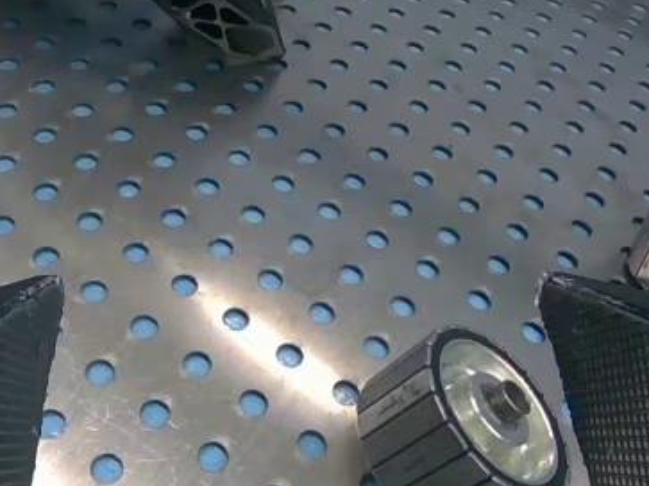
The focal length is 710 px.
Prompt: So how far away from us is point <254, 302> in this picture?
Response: Estimated at 182 mm.

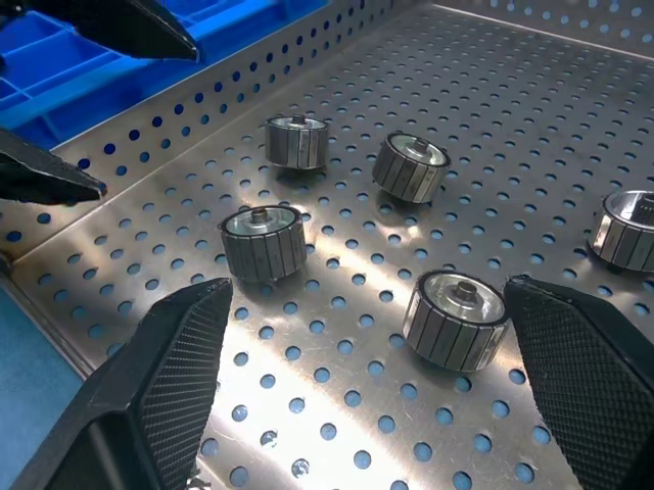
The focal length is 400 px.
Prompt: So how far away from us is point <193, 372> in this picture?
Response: Estimated at 75 mm.

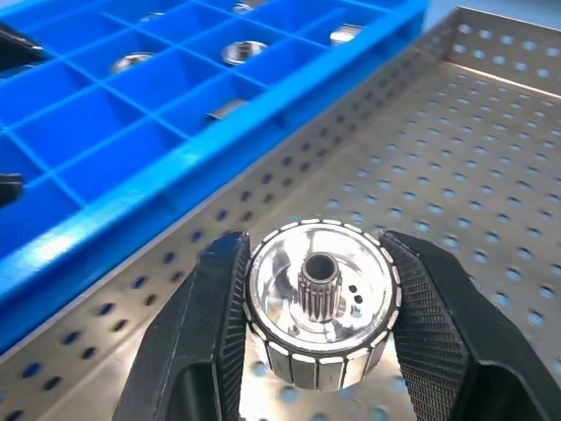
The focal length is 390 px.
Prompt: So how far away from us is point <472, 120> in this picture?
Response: Estimated at 272 mm.

